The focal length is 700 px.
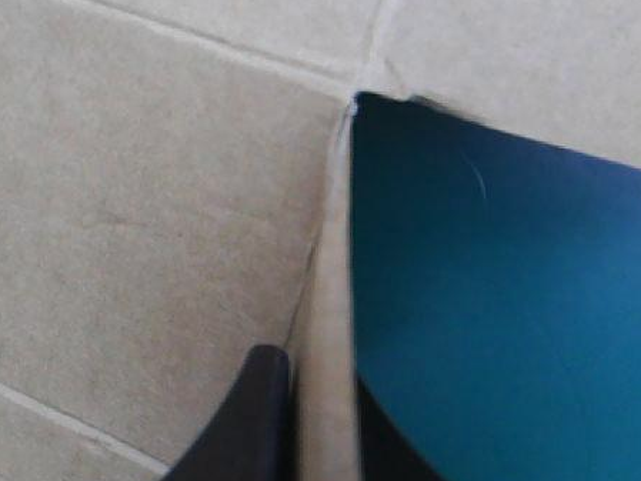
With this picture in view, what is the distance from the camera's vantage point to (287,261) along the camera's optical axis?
0.182 meters

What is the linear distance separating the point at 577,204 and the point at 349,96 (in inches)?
2.30

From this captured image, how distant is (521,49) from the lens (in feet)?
0.515

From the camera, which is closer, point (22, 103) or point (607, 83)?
point (607, 83)

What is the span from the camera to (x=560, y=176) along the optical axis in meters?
0.165

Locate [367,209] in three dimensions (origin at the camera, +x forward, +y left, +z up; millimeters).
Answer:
(174, -12, 8)

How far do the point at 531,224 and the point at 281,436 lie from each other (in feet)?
0.320

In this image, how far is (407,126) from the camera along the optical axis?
0.549 feet

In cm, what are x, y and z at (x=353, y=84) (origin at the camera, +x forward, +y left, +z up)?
(16.6, -0.8, 3.7)

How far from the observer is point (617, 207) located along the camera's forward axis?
165mm

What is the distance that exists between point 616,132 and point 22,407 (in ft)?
0.589

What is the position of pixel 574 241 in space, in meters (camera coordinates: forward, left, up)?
(0.169, -0.059, 0.000)

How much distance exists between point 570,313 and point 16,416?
0.527 ft

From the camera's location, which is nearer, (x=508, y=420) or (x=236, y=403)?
(x=236, y=403)

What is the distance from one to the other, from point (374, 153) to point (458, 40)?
0.032 meters

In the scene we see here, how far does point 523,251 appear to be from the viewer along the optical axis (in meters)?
0.171

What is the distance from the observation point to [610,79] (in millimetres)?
156

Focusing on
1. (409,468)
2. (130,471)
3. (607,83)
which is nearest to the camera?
(409,468)

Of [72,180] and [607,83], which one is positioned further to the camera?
[72,180]

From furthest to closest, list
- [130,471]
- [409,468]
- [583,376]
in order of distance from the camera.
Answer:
[130,471], [583,376], [409,468]

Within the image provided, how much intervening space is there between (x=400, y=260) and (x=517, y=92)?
4.8cm

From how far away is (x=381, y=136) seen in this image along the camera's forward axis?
0.169 metres

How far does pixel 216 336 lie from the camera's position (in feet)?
0.631
